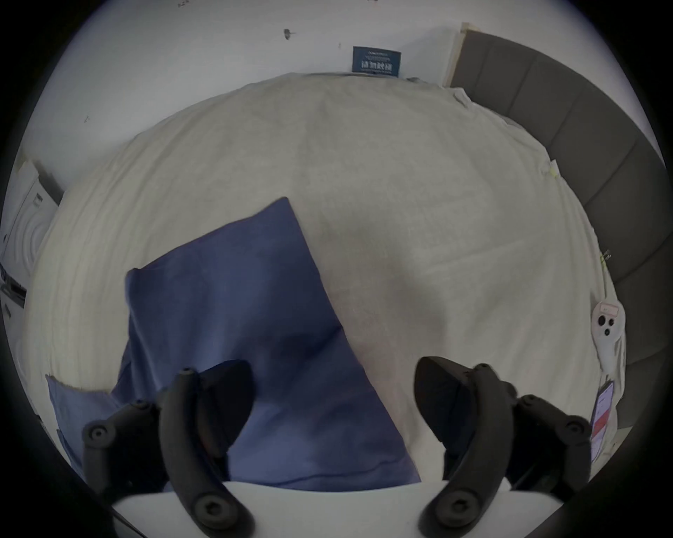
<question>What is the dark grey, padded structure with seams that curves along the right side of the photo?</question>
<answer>A padded headboard</answer>
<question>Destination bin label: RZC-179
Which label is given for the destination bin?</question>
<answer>The destination bin is labelled RZC-179.</answer>
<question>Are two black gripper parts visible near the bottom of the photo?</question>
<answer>Yes, they are.</answer>
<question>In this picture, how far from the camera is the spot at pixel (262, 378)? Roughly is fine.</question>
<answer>about 0.10 metres</answer>
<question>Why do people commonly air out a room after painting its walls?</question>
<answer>People air out a freshly painted room to clear the fumes and help the paint dry.</answer>
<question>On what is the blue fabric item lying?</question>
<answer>The blue fabric item is lying on a cream-coloured sheet.</answer>
